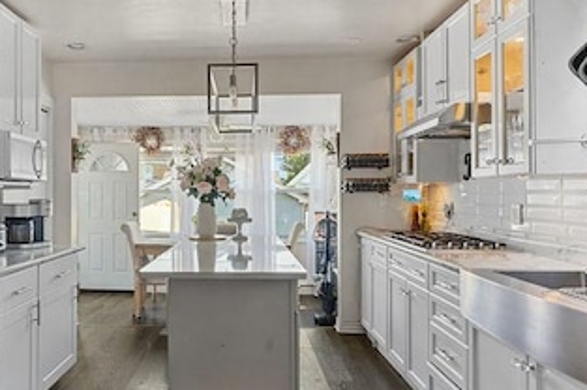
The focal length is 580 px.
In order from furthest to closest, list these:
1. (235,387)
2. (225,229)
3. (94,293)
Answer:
(94,293) → (225,229) → (235,387)

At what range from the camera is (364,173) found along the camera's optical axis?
212 inches

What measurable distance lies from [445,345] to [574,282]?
2.50ft

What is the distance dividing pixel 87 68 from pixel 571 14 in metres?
4.01

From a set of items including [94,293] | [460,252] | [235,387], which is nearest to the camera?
[235,387]

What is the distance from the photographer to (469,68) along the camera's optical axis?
3.64m

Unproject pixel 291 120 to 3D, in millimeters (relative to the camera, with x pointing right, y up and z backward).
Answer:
(-56, 955, -7513)

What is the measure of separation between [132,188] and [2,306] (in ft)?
15.7

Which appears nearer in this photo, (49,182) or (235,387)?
(235,387)

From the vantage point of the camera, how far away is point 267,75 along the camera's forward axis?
17.5 ft

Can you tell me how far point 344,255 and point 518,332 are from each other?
323 centimetres

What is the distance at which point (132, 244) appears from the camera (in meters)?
6.03

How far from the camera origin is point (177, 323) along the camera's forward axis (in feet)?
9.30

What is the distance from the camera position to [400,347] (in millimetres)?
4021

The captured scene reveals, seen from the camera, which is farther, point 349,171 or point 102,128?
point 102,128

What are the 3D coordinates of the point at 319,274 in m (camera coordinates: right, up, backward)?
(0.27, -0.93, -6.83)

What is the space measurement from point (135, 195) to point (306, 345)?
3.52 m

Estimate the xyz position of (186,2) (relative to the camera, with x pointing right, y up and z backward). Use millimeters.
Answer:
(-711, 1261, -3734)

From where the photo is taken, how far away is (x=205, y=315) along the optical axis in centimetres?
285

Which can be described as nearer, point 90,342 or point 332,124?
point 90,342

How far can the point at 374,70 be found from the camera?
17.9ft

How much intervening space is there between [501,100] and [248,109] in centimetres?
154

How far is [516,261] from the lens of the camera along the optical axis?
119 inches
